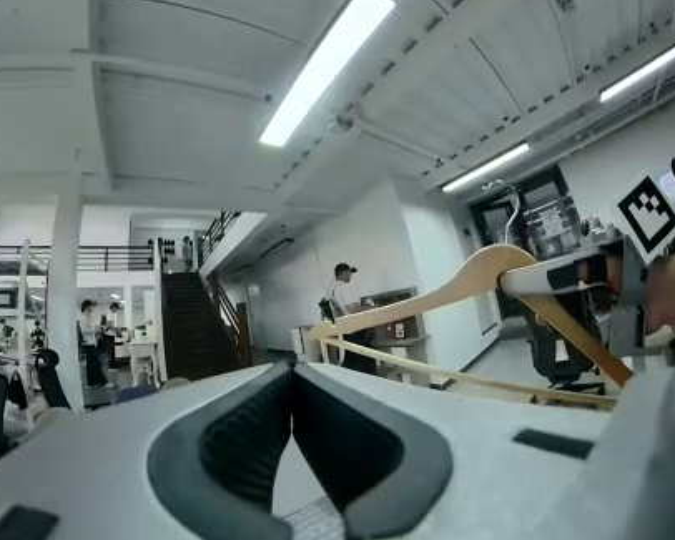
<question>I want the depth gap: how far behind the spot at pixel <138, 29> is the spot at pixel <261, 230>? Answer in a sentence.</question>
<answer>The additional distance from the camera to the spot at pixel <261, 230>, beyond the spot at pixel <138, 29>, is 2.93m.</answer>
<question>Can you tell if the spot at pixel <466, 190> is closer to the camera than the spot at pixel <349, 191>?</question>
<answer>No.</answer>
<question>camera to the spot at pixel <492, 274> distance pls
Answer in a sentence.</question>
<answer>The distance from the camera to the spot at pixel <492, 274> is 0.25m.</answer>
<question>For the spot at pixel <145, 62> and the spot at pixel <484, 240>, whose distance to the camera is larger? Answer in a sentence.</question>
<answer>Between the spot at pixel <484, 240> and the spot at pixel <145, 62>, the one that lies farther from the camera is the spot at pixel <484, 240>.</answer>
<question>Let me check the distance from the spot at pixel <138, 29> to the spot at pixel <484, 240>. Reply in plain English.</question>
<answer>Straight-line distance, the spot at pixel <138, 29> to the spot at pixel <484, 240>: 5.66m.</answer>
<question>what's the real distance the spot at pixel <145, 62> to the spot at pixel <261, 230>
Answer in a sentence.</question>
<answer>The estimated distance from the spot at pixel <261, 230> to the spot at pixel <145, 62> is 2.90m.</answer>
